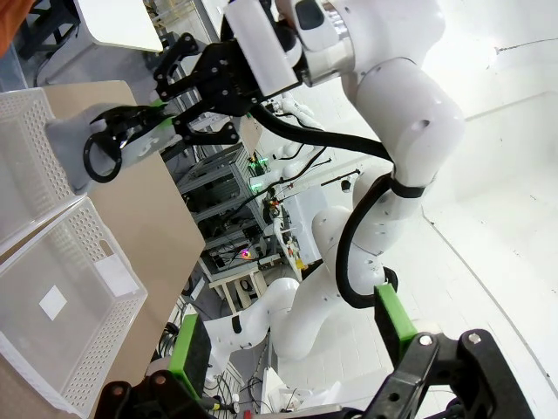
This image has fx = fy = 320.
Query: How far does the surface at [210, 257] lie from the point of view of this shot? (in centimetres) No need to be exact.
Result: 286 cm.
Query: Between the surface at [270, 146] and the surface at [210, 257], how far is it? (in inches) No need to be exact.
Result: 55 in.
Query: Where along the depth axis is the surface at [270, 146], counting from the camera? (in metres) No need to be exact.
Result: 3.45 m.
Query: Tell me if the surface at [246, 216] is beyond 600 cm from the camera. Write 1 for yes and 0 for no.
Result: 0
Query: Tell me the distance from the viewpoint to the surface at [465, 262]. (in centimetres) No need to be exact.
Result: 310 cm.
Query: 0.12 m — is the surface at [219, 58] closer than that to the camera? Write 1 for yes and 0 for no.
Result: 0
